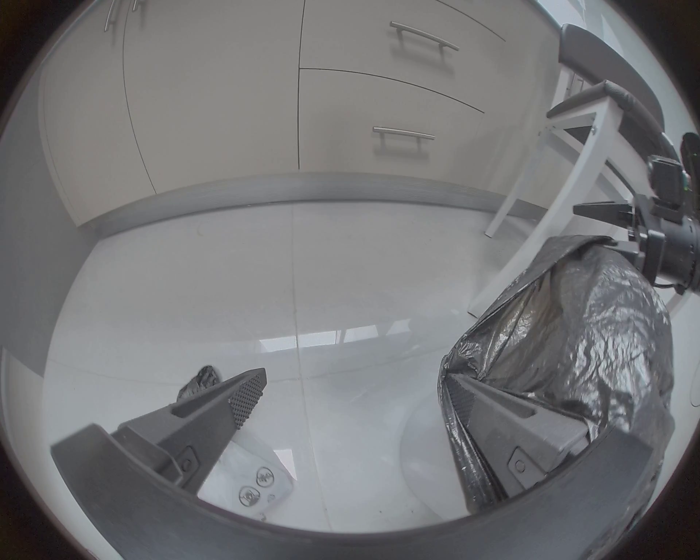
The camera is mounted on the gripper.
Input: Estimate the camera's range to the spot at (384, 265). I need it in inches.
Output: 15.4 in
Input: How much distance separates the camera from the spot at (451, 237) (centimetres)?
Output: 49.8 cm
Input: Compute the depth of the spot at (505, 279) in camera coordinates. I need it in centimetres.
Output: 25.7 cm
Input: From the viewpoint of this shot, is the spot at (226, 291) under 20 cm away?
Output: no
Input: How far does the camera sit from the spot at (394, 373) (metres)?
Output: 0.258 m
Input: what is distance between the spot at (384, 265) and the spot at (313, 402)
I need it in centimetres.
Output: 28.4 cm
